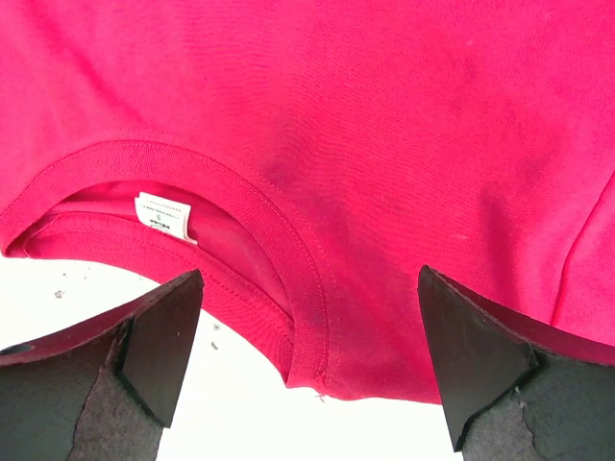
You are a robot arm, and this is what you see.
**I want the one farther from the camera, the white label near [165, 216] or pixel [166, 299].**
white label near [165, 216]

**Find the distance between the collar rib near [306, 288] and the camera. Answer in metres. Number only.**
0.183

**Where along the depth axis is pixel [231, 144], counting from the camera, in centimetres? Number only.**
17.5

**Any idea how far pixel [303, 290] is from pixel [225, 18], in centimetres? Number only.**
12.7

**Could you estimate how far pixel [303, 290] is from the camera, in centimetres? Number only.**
18.3

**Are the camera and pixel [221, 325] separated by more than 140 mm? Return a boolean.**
True

